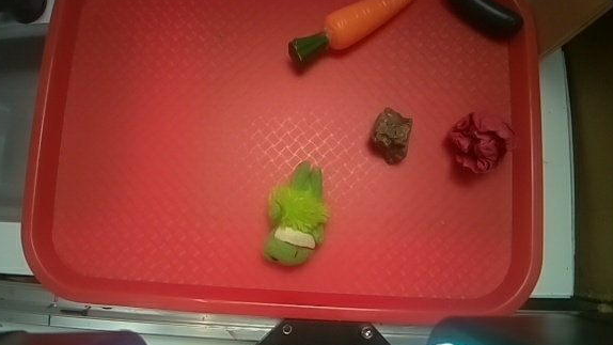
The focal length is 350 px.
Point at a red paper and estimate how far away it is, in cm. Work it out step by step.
Position in the image: (480, 141)
Edge pixels: (457, 163), (500, 120)
Size in the image = √((500 - 457)² + (163 - 120)²) = 61 px
True size ≈ 4.3 cm
Depth = focal length × true size / size in the image = 350 × 4.3 / 61 = 24.7 cm
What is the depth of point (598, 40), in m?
0.259
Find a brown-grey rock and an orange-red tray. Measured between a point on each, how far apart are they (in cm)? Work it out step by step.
Brown-grey rock: pixel (391, 134), depth ≈ 26.7 cm
Orange-red tray: pixel (171, 88), depth ≈ 28.8 cm
Offset across the image ≈ 18.0 cm
Depth offset = 28.8 - 26.7 = 2.1 cm
Total distance = √(offset across the image² + depth offset²) = √(18.0² + 2.1²) = 18.1 cm
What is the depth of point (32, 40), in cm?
29.2
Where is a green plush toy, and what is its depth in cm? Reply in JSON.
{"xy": [296, 217], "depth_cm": 25.2}
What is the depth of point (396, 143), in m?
0.269
